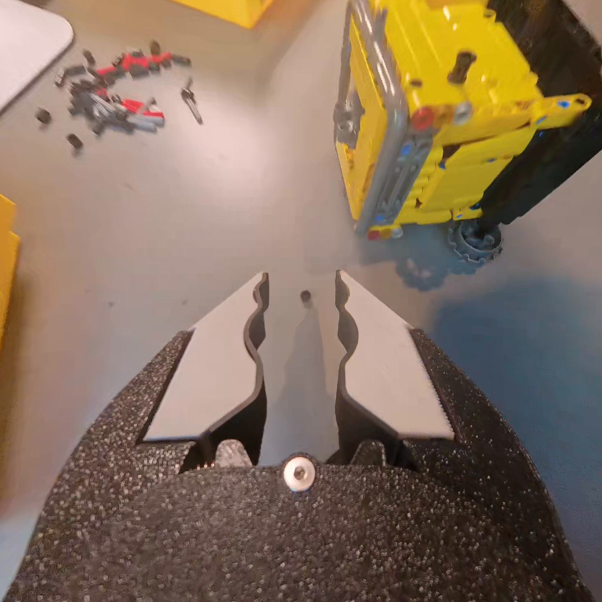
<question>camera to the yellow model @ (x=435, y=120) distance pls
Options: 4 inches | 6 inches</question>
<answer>4 inches</answer>
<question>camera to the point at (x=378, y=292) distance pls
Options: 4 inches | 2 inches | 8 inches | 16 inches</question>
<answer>8 inches</answer>
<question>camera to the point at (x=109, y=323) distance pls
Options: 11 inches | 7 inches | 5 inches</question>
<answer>7 inches</answer>
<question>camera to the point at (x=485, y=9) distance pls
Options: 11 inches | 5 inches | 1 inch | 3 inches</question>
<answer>5 inches</answer>
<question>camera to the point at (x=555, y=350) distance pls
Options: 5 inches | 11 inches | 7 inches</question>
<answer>7 inches</answer>
